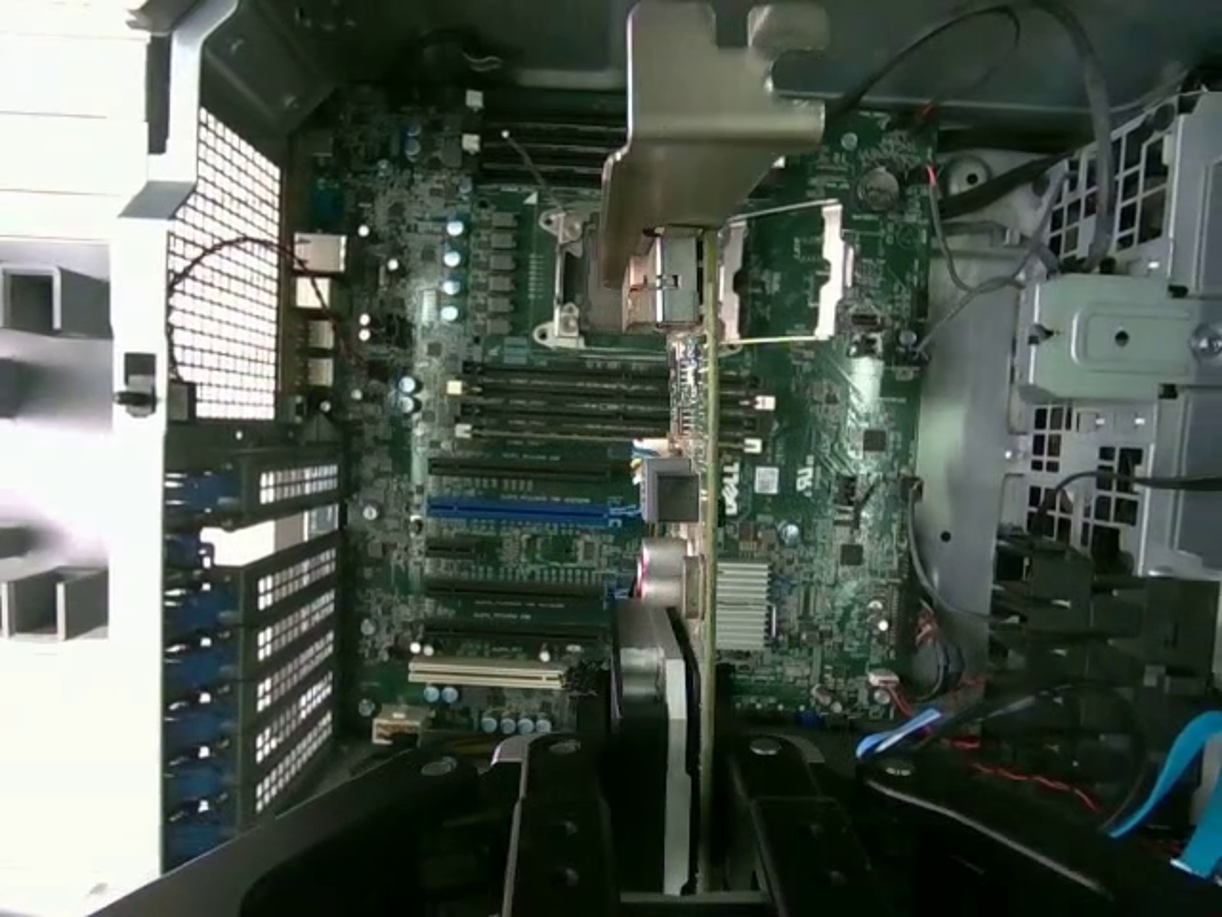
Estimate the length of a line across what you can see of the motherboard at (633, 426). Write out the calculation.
Physical span ≈ 29.3 cm
Edges: (329, 414), (913, 437)
Apparent span = √((913 − 329)² + (437 − 414)²) = 584 px
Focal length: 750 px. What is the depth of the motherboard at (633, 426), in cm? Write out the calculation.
Distance = focal length × physical span ÷ apparent span = 750 × 29.3 ÷ 584 = 37.6 cm
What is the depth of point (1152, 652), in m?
0.304
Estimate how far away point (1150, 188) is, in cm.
31.4
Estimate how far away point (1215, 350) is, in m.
0.297
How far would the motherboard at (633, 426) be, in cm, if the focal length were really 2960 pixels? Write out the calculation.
Distance = focal length × physical span ÷ apparent span = 2960 × 29.3 ÷ 584 = 148.5 cm
